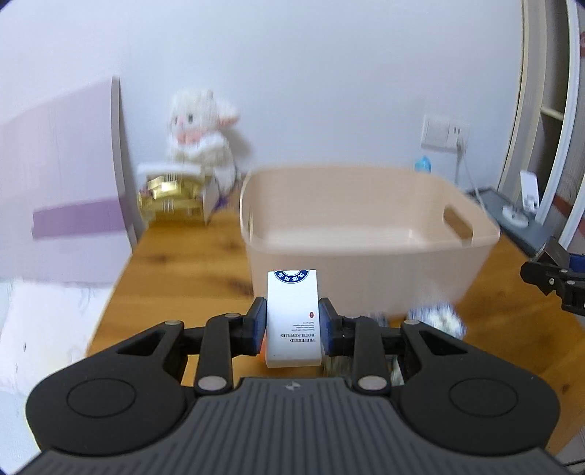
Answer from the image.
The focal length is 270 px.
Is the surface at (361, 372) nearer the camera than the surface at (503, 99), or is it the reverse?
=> the surface at (361, 372)
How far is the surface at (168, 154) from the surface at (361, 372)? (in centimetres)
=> 54.7 centimeters
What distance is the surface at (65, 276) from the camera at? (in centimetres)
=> 60.6 centimeters
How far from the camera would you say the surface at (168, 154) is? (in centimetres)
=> 49.3 centimeters
